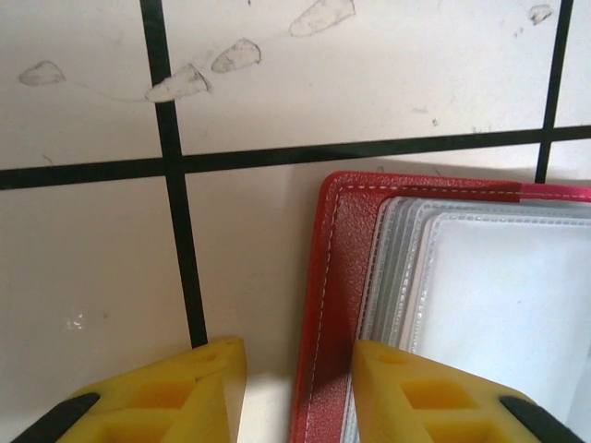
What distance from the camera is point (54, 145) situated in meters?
0.070

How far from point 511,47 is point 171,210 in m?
0.092

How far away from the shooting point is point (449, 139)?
0.305 ft

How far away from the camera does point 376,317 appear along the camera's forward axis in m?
0.093

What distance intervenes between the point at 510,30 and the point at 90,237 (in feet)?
0.360

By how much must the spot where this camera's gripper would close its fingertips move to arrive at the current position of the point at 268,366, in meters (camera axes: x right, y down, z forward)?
(-0.008, 0.004, 0.003)

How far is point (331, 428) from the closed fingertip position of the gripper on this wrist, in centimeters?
2.6

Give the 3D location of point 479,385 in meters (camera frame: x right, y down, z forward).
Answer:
(0.034, 0.030, 0.066)

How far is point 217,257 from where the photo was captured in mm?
85

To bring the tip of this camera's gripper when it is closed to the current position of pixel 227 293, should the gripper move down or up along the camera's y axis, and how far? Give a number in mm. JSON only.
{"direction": "up", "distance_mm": 17}

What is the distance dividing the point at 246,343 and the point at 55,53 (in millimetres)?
74

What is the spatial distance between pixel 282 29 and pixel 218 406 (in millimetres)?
75

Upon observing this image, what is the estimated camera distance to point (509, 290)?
0.101 meters

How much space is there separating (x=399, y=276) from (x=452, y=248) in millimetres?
16

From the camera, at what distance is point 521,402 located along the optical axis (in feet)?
0.199

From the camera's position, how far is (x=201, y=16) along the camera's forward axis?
71 mm

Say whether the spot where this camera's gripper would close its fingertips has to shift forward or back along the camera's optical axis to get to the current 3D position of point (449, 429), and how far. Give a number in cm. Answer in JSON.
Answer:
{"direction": "back", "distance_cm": 3.7}

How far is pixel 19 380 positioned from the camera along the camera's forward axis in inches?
3.17

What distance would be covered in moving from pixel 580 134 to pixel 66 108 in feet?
0.429

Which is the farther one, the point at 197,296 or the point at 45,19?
the point at 197,296

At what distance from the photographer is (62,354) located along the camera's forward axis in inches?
3.21

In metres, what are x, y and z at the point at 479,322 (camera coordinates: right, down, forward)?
(0.052, 0.028, 0.102)

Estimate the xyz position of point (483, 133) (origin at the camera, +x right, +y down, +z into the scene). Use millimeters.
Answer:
(50, -24, 95)

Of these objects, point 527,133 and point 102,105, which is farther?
point 527,133
